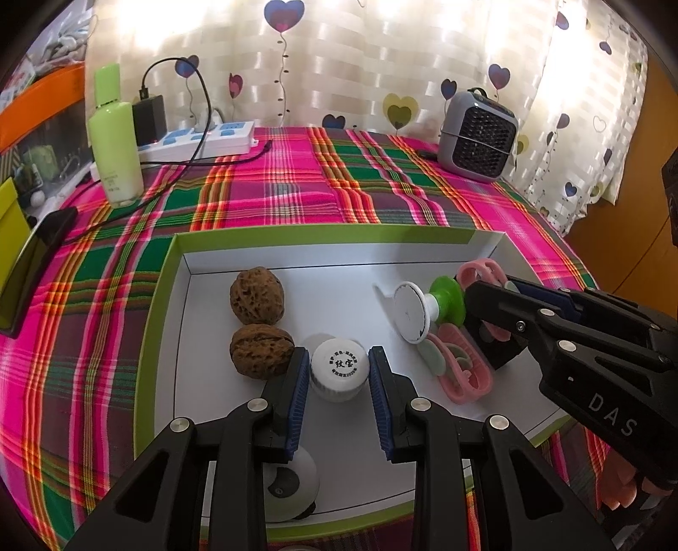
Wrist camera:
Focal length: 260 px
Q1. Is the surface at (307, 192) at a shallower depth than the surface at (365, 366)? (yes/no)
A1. no

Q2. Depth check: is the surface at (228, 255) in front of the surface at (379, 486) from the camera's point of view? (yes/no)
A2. no

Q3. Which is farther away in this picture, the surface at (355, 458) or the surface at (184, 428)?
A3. surface at (355, 458)

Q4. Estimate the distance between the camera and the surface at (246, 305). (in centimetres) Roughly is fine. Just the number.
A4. 12

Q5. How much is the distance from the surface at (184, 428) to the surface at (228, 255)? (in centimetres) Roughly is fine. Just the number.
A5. 11

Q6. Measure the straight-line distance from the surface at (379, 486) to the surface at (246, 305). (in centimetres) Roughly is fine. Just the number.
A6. 11

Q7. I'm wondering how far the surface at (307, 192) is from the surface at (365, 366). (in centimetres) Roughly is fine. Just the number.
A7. 17

